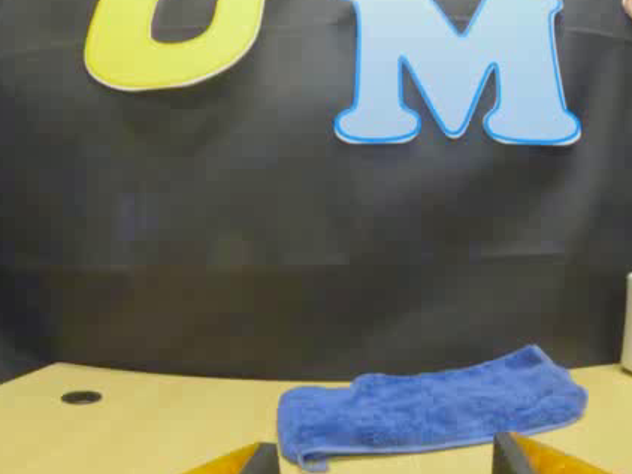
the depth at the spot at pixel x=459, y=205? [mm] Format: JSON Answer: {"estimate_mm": 651}
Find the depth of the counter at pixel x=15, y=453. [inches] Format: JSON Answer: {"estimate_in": 14.7}
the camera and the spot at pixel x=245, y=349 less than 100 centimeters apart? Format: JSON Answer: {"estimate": true}
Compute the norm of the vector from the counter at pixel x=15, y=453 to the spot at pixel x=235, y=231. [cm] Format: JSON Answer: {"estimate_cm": 44.5}
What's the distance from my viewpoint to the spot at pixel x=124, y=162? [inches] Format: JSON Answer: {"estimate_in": 26.8}
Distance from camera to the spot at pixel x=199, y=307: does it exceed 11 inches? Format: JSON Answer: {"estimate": true}
